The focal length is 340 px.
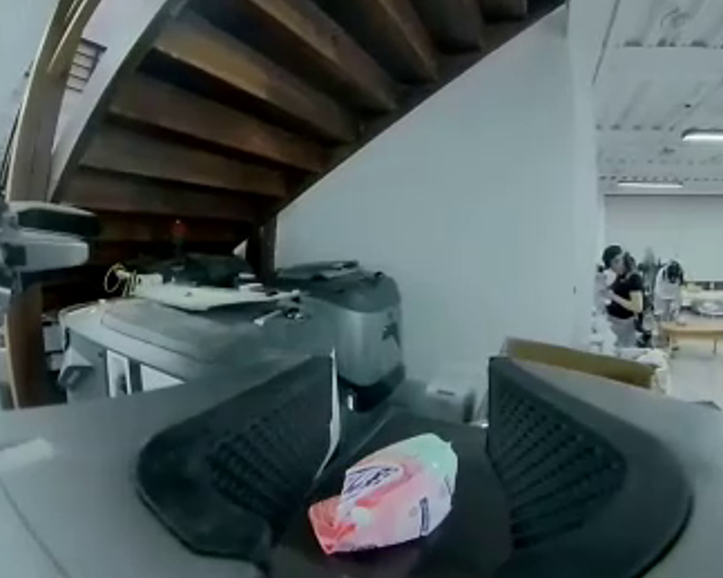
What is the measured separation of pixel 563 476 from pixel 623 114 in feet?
12.480

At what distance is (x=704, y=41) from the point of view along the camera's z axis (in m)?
1.064

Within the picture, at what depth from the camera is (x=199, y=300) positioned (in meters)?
0.865

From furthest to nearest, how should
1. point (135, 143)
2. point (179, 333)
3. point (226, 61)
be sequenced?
point (135, 143) > point (226, 61) > point (179, 333)

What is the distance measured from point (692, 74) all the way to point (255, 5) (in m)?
2.738

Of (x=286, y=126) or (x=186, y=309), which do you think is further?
(x=286, y=126)

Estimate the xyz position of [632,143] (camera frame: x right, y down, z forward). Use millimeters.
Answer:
(3065, -1491, 2825)

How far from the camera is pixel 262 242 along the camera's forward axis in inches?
85.78

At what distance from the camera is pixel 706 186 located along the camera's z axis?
2.912 meters

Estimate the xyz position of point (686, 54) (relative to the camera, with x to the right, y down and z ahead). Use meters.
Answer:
(2.131, -1.410, 1.233)

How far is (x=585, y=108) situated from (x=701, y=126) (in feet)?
7.976

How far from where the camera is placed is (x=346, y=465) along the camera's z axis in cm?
66.1

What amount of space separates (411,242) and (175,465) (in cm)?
166.7

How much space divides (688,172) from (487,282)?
13.233 ft

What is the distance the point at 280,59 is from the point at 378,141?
72.8 centimetres

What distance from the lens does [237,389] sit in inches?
3.09

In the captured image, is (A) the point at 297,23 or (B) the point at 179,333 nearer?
(B) the point at 179,333

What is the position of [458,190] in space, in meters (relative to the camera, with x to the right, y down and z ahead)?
(0.464, -0.461, 1.523)

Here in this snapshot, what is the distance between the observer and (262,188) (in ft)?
5.841

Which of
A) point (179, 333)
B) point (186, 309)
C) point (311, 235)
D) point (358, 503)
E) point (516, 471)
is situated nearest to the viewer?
point (516, 471)

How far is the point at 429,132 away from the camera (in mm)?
1522

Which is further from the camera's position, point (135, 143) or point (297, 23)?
point (135, 143)

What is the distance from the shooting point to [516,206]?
1.428 metres
